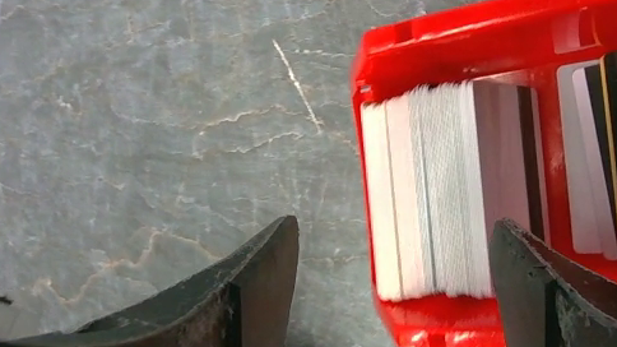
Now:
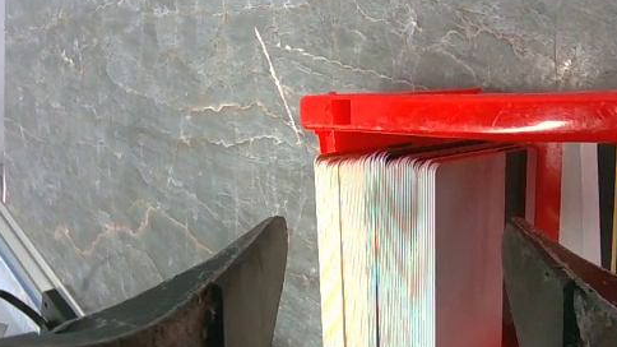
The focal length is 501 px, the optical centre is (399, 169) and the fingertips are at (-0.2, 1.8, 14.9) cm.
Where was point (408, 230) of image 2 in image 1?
[452, 140]
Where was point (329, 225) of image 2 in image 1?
[379, 156]
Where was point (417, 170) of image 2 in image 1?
[456, 88]
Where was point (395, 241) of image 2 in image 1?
[441, 153]
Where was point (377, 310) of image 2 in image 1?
[429, 216]
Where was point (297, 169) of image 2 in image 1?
[318, 157]
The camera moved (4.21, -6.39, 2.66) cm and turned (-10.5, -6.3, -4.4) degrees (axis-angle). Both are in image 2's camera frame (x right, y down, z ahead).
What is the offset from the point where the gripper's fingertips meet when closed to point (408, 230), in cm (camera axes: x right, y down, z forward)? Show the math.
In image 1: (452, 140)
Lens distortion: small
Corrected for the turn = (452, 140) rotated by (10.5, 6.3, 4.4) degrees = (517, 51)
Shift in y = 51 − 230 = -179 px
Pixels from centre = 51 − 169 = -118 px
Depth = (focal length × move down − pixels from centre × move ahead) / shift = (501 × (-6.39) − (-118) × 2.66) / (-179) = (-3201.39 − (-313.88)) / (-179) = -2887.51 / (-179) = 16.1 cm
Right of the camera = (x − centre x) × depth / focal length = (408 − 399) × 16.1 / 501 = 0.3 cm
Down from the camera = (y − centre y) × depth / focal length = (230 − 169) × 16.1 / 501 = 2.0 cm
Offset = (right, down, depth) − fingertips = (0.3, 2.0, 16.1) − (-0.2, 1.8, 14.9) = (0.5, 0.2, 1.2) cm
Would the fingertips close on that exact spot? maybe
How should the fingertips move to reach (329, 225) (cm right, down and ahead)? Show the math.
In image 1: (379, 156)
Lens distortion: small
Corrected for the turn = (379, 156) rotated by (10.5, 6.3, 4.4) degrees = (439, 63)
Shift in y = 63 − 225 = -162 px
Pixels from centre = 63 − 169 = -106 px
Depth = (focal length × move down − pixels from centre × move ahead) / shift = (501 × (-6.39) − (-106) × 2.66) / (-162) = (-3201.39 − (-281.96)) / (-162) = -2919.43 / (-162) = 18.0 cm
Right of the camera = (x − centre x) × depth / focal length = (329 − 399) × 18.0 / 501 = -2.5 cm
Down from the camera = (y − centre y) × depth / focal length = (225 − 169) × 18.0 / 501 = 2.0 cm
Offset = (right, down, depth) − fingertips = (-2.5, 2.0, 18.0) − (-0.2, 1.8, 14.9) = (-2.3, 0.2, 3.1) cm
Would the fingertips close on that exact spot? no
